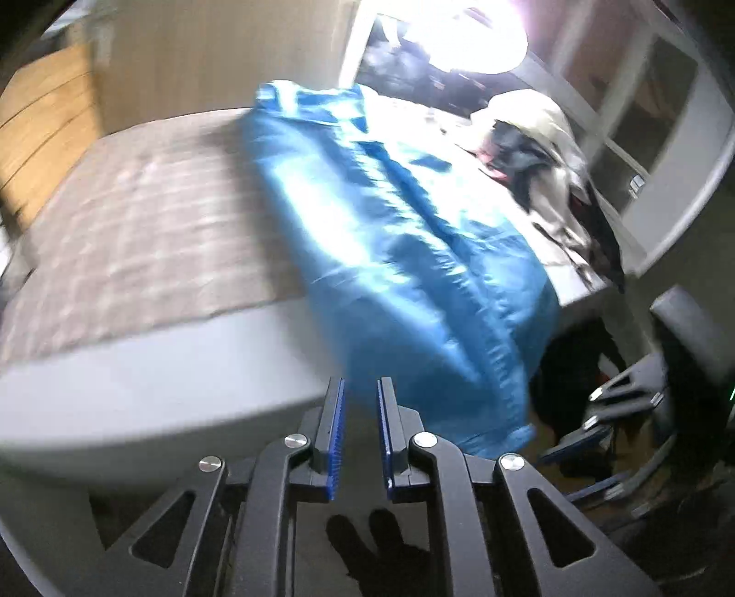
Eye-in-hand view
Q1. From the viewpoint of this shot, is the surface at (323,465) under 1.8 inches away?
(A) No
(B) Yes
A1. A

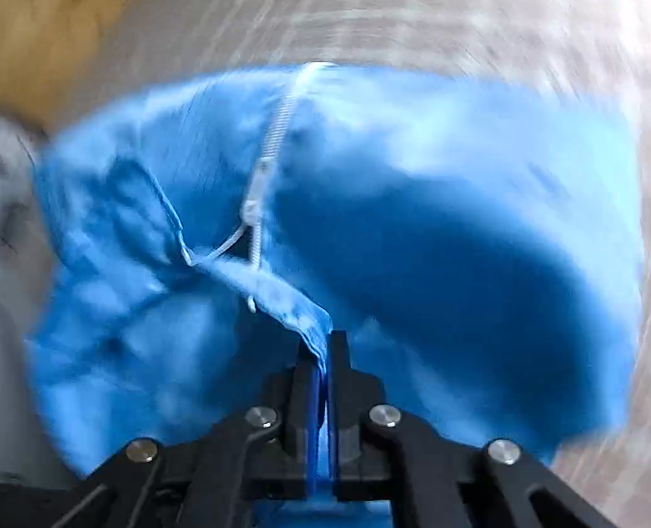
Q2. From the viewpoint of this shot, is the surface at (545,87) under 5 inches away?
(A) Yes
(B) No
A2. B

